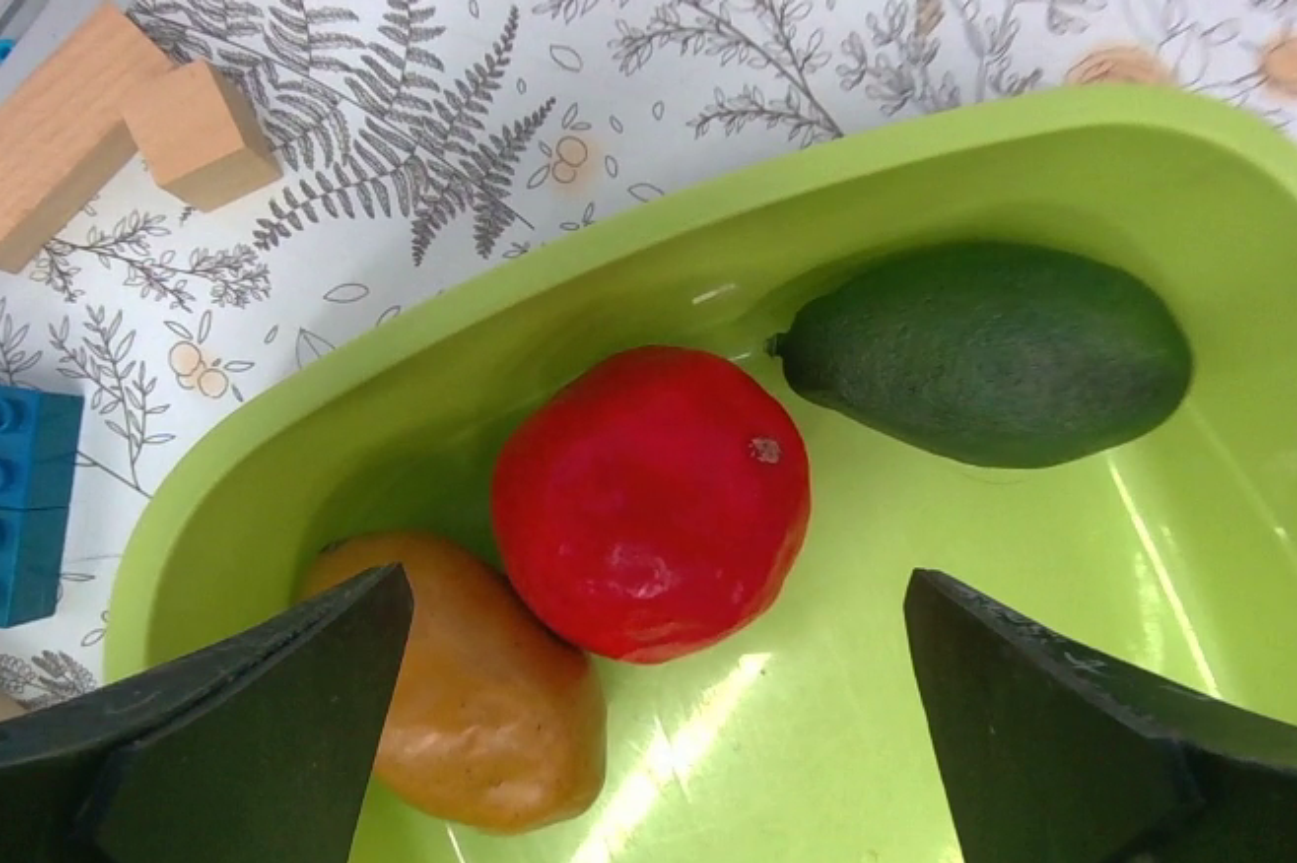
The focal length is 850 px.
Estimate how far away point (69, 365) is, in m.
0.237
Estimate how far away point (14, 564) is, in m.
0.220
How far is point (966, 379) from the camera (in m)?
0.198
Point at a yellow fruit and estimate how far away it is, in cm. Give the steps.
Pixel: (491, 747)
Edge pixels: (407, 533), (528, 828)
Apparent span = sqrt((528 - 407)^2 + (828 - 533)^2) = 319 px
True span ≈ 7.4 cm
Distance from the camera = focal length * true span / apparent span = 850 * 7.4 / 319 = 19.7 cm
